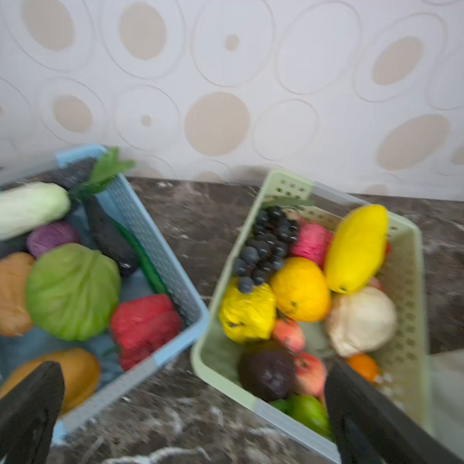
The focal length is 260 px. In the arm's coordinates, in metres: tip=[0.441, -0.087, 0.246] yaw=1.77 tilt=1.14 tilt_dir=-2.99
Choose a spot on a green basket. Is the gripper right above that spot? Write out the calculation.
Green basket: at (402, 356)
Going straight down, the gripper lands at: (167, 426)
Offset right in the image ~ 0.243 m
Offset up in the image ~ 0.053 m
Image right, in the arm's axes = (cos(yaw), sin(yaw)) = (cos(1.77), sin(1.77)) = (-0.198, 0.980)
Image up, in the arm's axes = (-sin(yaw), cos(yaw)) = (-0.980, -0.198)
Move = offset right * image right + offset up * image up = 0.243 * (-0.198, 0.980) + 0.053 * (-0.980, -0.198) = (-0.100, 0.228) m
Target = tip + move = (0.441, -0.087) + (-0.100, 0.228) = (0.341, 0.141) m
Length of the move = sqrt((-0.100)**2 + 0.228**2) = 0.249 m
Lined up (within 0.02 m)? 0.249 >= 0.02, so no
